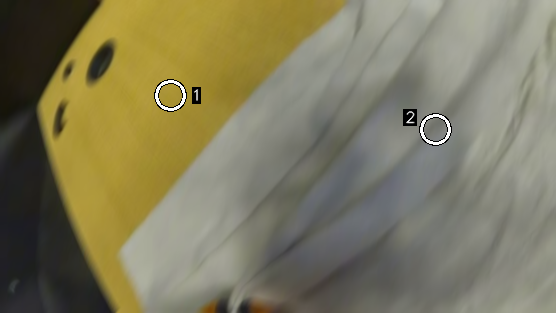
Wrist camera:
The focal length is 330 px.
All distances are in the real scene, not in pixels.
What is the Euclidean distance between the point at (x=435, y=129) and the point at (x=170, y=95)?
6.9 inches

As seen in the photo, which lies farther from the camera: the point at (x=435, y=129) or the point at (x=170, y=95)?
The point at (x=170, y=95)

